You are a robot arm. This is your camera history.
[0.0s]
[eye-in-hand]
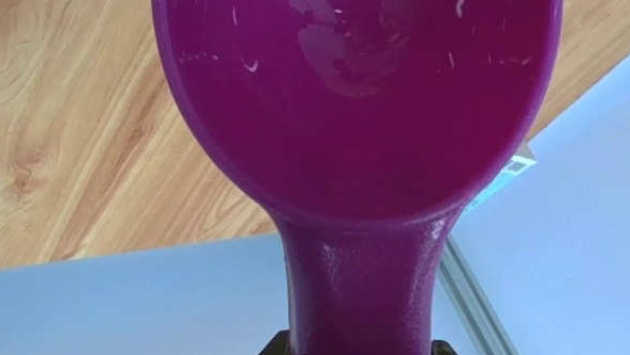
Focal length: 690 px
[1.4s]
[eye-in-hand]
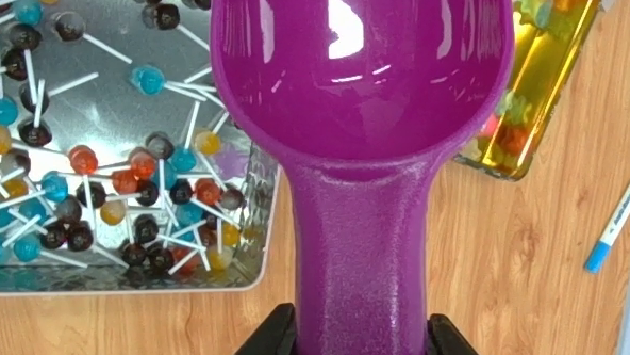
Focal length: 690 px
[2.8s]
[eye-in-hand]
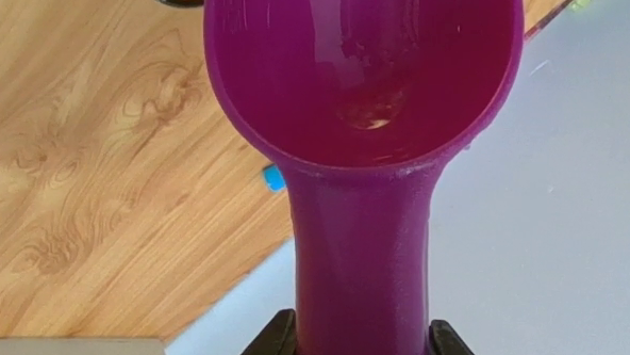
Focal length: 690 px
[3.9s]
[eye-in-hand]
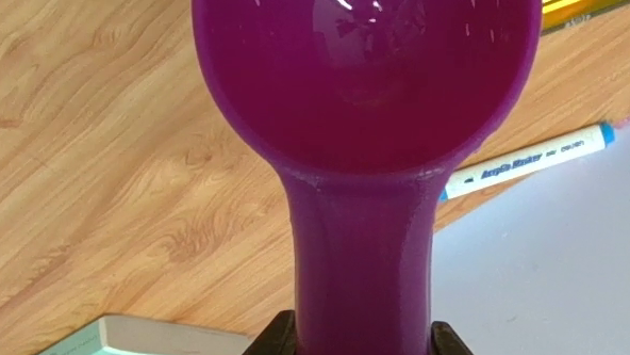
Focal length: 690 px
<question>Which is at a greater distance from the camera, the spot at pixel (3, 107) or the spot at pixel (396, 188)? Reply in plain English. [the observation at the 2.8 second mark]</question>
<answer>Looking at the spot at pixel (3, 107) and the spot at pixel (396, 188), the one further back is the spot at pixel (3, 107).</answer>
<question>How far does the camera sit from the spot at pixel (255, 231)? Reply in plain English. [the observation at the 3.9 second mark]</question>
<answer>The estimated depth of the spot at pixel (255, 231) from the camera is 36.9 centimetres.</answer>
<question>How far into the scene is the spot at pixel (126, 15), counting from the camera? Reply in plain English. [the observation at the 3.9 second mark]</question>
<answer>Looking through the camera, the spot at pixel (126, 15) is about 22.5 centimetres away.</answer>
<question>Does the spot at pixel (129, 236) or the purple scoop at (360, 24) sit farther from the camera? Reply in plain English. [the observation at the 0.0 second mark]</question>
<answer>Seen from the camera, of the spot at pixel (129, 236) and the purple scoop at (360, 24) the further one is the spot at pixel (129, 236).</answer>
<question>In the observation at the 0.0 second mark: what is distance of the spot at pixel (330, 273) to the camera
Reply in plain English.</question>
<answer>Seen from the camera, the spot at pixel (330, 273) lies at a depth of 9.8 centimetres.</answer>
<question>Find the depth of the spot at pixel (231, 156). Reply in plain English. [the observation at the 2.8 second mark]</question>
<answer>From the lens, the spot at pixel (231, 156) is about 33.3 centimetres away.</answer>
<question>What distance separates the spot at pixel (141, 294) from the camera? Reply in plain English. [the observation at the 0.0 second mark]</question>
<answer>The picture puts the spot at pixel (141, 294) at a depth of 60.0 centimetres.</answer>
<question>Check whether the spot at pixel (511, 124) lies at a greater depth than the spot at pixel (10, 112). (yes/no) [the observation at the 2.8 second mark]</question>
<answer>Yes</answer>
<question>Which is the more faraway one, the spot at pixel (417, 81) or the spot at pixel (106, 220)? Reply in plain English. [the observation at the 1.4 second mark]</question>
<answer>Of the pair the spot at pixel (417, 81) and the spot at pixel (106, 220), the one farther out is the spot at pixel (106, 220).</answer>
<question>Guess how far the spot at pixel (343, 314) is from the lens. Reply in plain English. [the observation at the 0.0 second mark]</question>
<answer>From where the picture was taken, the spot at pixel (343, 314) is about 10.0 centimetres away.</answer>
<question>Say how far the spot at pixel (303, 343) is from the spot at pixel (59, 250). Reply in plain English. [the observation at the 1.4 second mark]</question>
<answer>The straight-line distance between the spot at pixel (303, 343) and the spot at pixel (59, 250) is 31.7 centimetres.</answer>
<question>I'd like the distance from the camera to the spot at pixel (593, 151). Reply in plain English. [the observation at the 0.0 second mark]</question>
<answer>The range from the camera to the spot at pixel (593, 151) is 69.1 centimetres.</answer>
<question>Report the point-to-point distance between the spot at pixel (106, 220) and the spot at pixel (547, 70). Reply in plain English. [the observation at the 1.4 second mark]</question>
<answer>The vector from the spot at pixel (106, 220) to the spot at pixel (547, 70) has a length of 33.0 centimetres.</answer>
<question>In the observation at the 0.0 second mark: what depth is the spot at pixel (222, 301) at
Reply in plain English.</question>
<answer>Looking through the camera, the spot at pixel (222, 301) is about 64.3 centimetres away.</answer>
